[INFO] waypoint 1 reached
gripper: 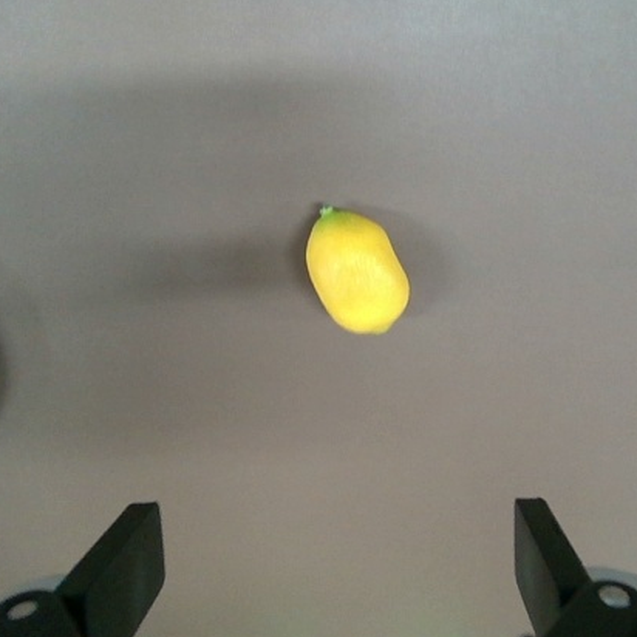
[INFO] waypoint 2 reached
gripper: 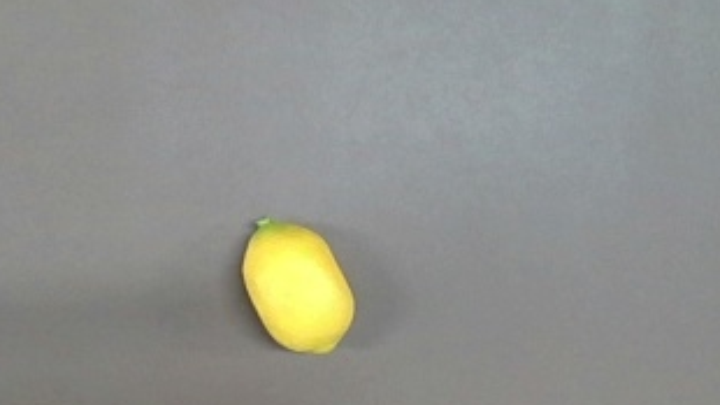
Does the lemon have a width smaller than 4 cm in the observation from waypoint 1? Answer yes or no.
No
